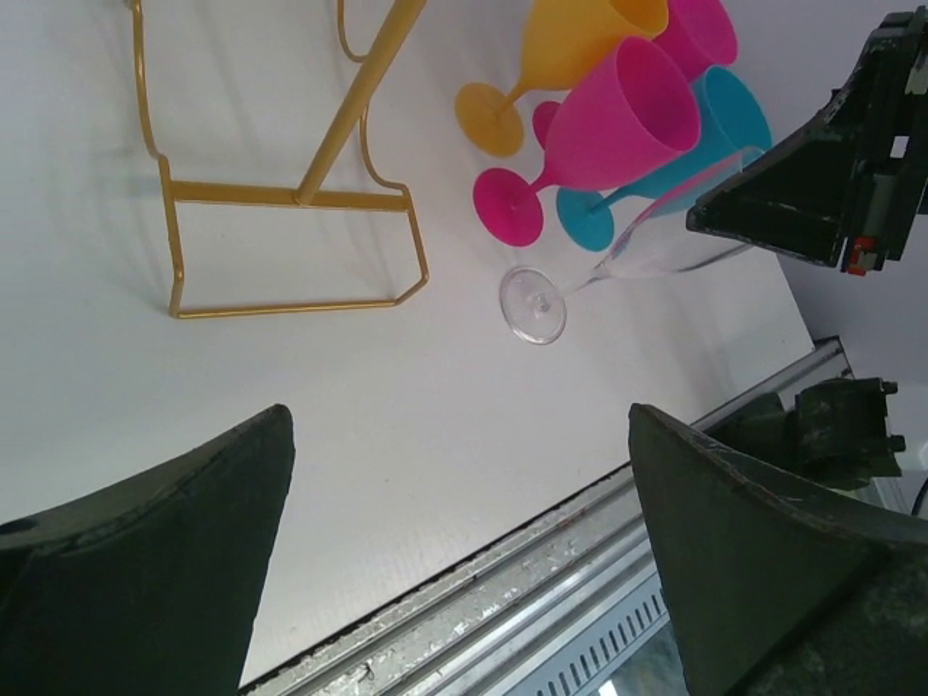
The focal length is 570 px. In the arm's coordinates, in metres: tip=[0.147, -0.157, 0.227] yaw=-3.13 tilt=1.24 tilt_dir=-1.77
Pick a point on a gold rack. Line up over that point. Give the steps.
Gold rack: pixel (308, 195)
Going straight down, the gripper lands at: (262, 478)
Gap right in the image: about -0.004 m
Gap up in the image: about 0.157 m
Image right, in the arm's axes = (cos(yaw), sin(yaw)) = (cos(-3.13), sin(-3.13)) = (-1.000, -0.012)
Image up, in the arm's axes = (-sin(yaw), cos(yaw)) = (0.012, -1.000)
Move = gap right * image right + gap up * image up = -0.004 * (-1.000, -0.012) + 0.157 * (0.012, -1.000) = (0.006, -0.157) m
New position = tip + move = (0.147, -0.157) + (0.006, -0.157) = (0.153, -0.314) m
Distance to move = sqrt(0.006^2 + (-0.157)^2) = 0.157 m
Lined up already (within 0.02 m)? 0.157 >= 0.02, so no
